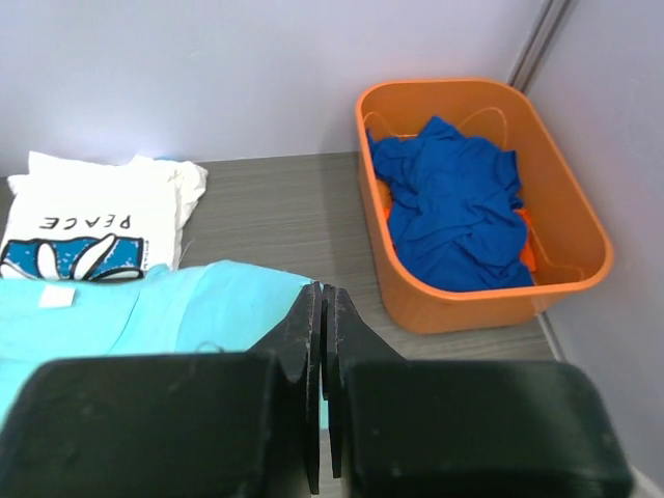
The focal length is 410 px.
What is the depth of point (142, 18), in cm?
52.3
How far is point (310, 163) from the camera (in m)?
0.752
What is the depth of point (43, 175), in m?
0.633
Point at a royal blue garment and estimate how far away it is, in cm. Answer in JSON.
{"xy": [458, 230], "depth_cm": 58.6}
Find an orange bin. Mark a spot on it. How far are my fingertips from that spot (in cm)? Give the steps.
Where the fingertips would meet: pixel (326, 297), depth ~ 14.9 cm
Orange bin: pixel (571, 243), depth ~ 54.2 cm
Ahead = object depth - fingertip depth = 54.2 - 14.9 = 39.3 cm
Right of the fingertips ~ 32.2 cm
Down from the fingertips ~ -2.5 cm
Straight-line distance = sqrt(ahead**2 + right**2 + down**2) = sqrt(39.3**2 + 32.2**2 + (-2.5)**2) = 50.9 cm
